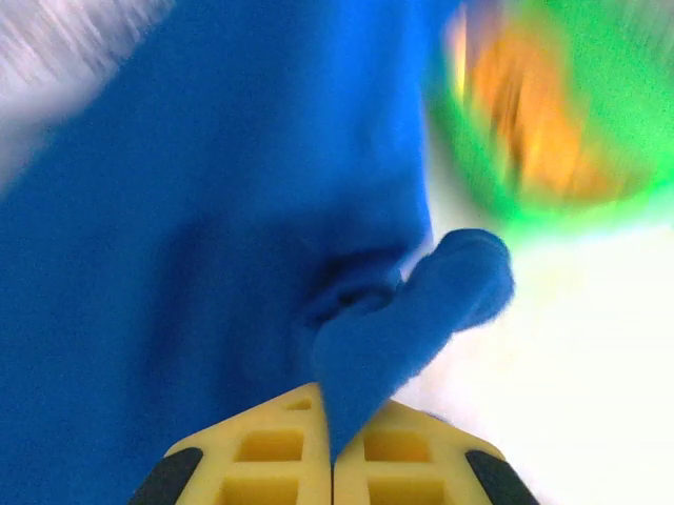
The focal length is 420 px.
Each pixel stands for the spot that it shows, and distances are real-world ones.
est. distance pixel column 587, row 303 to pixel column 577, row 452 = 5.6 inches
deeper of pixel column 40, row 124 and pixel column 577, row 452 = pixel column 40, row 124
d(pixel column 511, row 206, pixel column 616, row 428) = 8.4 inches
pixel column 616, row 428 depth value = 14.0 inches
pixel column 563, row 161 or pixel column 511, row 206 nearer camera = pixel column 511, row 206
